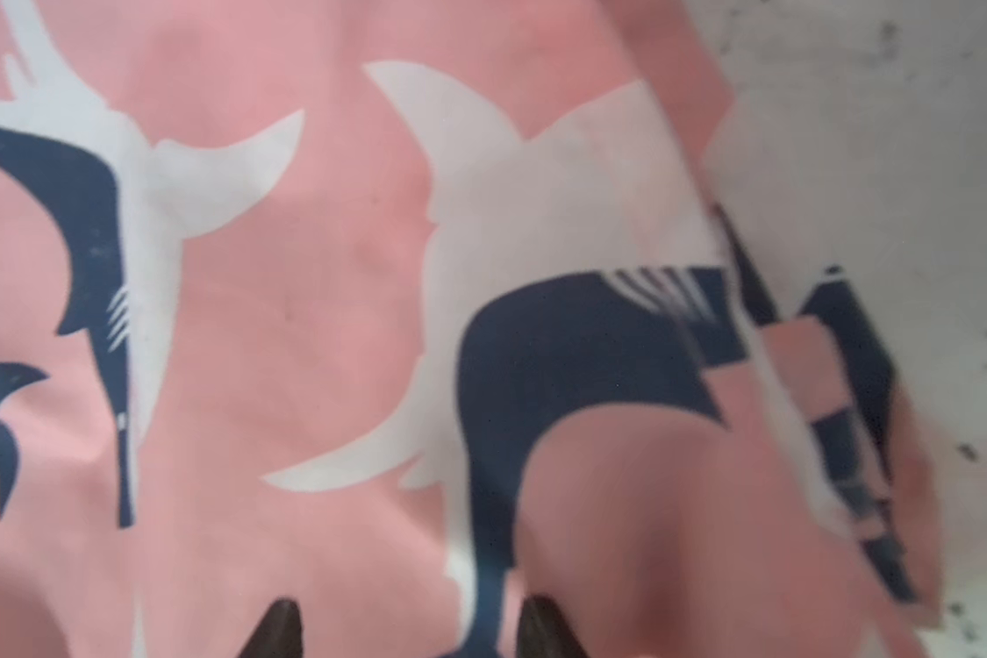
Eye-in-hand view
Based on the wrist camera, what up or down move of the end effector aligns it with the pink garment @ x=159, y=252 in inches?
up by 1.5 in
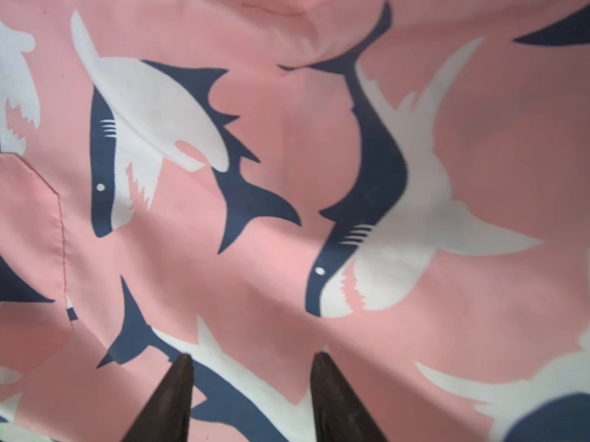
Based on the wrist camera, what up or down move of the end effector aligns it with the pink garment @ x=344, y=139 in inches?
up by 1.9 in
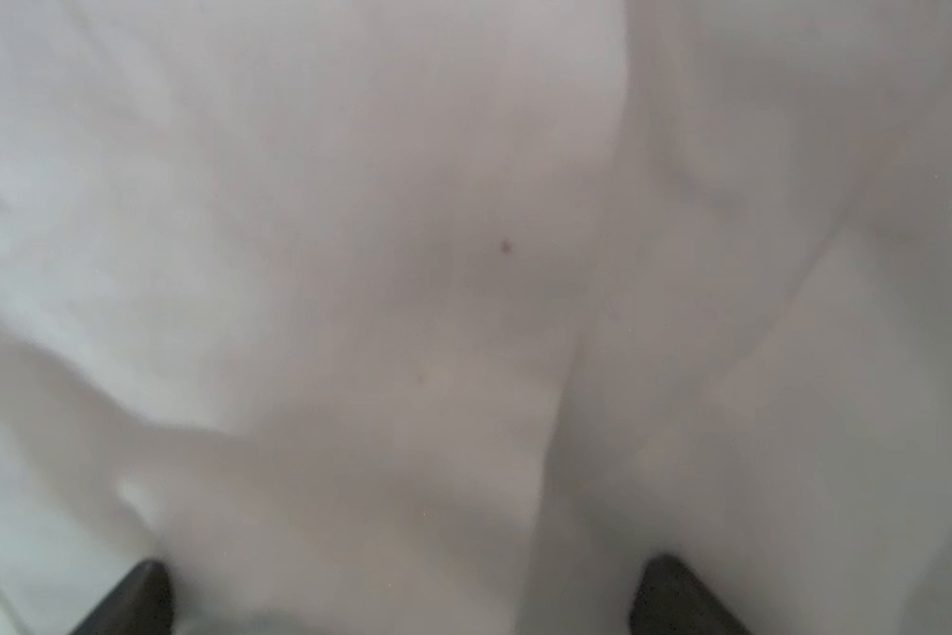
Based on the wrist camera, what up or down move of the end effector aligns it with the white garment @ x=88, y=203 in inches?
up by 1.6 in
